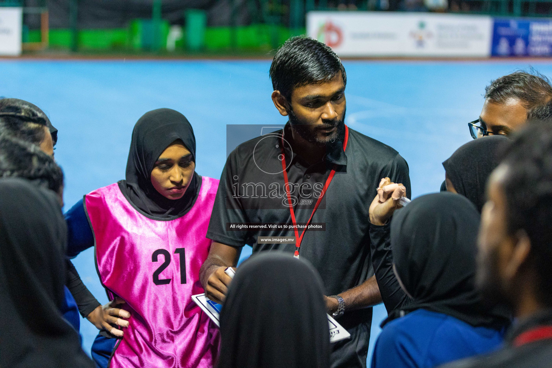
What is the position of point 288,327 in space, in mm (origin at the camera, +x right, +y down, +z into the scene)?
(32, 371, 1380)

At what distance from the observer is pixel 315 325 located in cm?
140

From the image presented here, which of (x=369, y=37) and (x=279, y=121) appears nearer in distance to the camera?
(x=279, y=121)

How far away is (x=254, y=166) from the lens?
99.0 inches

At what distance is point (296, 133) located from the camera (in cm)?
253

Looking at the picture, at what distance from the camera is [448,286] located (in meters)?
1.61

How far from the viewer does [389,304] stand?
2.28 m

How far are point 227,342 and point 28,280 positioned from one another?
60 centimetres

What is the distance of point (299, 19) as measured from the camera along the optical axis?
16891 mm

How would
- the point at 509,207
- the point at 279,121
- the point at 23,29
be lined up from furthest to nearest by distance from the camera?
the point at 23,29 > the point at 279,121 > the point at 509,207

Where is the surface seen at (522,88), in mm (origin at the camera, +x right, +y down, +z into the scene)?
(1263, -491, 2742)

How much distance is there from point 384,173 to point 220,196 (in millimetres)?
759

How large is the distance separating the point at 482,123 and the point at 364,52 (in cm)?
1446

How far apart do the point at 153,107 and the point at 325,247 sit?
7957mm

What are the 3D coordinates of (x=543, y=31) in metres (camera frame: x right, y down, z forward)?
(8.88, -5.06, 17.73)

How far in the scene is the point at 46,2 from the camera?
16703 millimetres

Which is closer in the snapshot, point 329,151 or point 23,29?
point 329,151

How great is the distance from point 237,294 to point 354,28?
16004 millimetres

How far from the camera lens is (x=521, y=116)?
2689mm

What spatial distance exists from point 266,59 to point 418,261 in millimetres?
15483

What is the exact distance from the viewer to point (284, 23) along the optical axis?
56.1 ft

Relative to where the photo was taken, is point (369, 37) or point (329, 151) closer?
point (329, 151)

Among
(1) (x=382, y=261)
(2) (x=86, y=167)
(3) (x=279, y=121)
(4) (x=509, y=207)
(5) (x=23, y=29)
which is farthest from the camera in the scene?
(5) (x=23, y=29)
